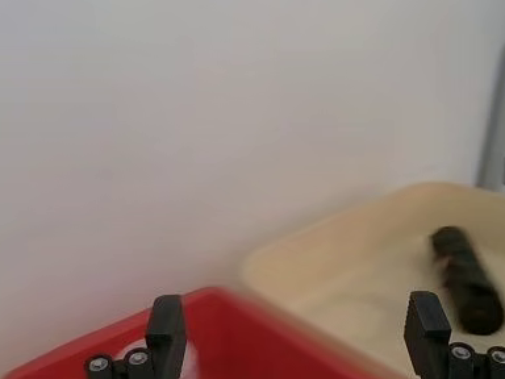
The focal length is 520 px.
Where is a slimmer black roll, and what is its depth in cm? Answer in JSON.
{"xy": [480, 311], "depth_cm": 54.4}
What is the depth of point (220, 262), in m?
0.50
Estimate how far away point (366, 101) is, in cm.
57.7
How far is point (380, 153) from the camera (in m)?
0.63
